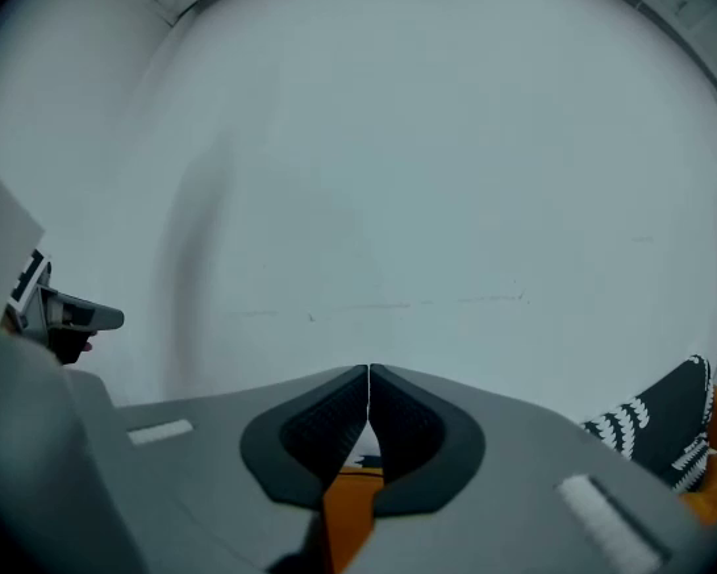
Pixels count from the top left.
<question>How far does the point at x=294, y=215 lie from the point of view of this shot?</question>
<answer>12 in</answer>
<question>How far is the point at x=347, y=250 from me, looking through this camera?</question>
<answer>12 in</answer>
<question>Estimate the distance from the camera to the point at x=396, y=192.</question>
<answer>11 in</answer>
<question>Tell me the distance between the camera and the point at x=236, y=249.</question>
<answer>14 in</answer>
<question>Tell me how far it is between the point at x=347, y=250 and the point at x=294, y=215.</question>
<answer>4 in</answer>
